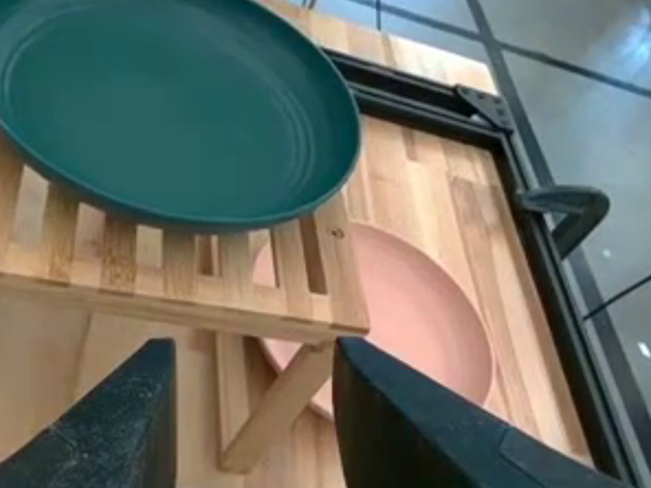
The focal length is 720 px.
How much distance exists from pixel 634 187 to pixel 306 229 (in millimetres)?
2704

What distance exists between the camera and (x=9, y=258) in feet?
0.906

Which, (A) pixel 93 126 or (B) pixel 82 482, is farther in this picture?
(A) pixel 93 126

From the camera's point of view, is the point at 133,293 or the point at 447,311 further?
the point at 447,311

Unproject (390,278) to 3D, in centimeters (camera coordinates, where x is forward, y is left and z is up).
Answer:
(61.3, -5.0, -2.8)

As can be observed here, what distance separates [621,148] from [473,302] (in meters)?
2.589

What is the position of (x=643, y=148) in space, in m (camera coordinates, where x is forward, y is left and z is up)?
(3.070, -1.221, 0.377)

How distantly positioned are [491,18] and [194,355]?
325.1 centimetres

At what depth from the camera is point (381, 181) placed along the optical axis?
70.9cm

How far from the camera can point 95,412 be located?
7.5 centimetres

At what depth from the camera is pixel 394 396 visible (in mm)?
86

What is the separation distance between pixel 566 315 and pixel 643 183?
2.417m

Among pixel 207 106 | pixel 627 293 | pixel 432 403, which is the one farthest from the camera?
pixel 627 293

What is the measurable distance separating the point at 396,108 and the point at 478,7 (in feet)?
9.524

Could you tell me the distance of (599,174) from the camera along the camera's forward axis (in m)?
2.796

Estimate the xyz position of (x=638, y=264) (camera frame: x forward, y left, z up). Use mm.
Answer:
(2478, -972, -66)

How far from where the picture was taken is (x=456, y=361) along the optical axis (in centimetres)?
58.0

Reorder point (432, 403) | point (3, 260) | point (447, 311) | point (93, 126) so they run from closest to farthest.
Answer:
point (432, 403), point (3, 260), point (93, 126), point (447, 311)

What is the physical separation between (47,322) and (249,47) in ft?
0.723

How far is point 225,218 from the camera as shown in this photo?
0.972 ft

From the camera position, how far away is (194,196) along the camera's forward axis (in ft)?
1.087

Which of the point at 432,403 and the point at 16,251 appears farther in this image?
the point at 16,251

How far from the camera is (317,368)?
354 millimetres
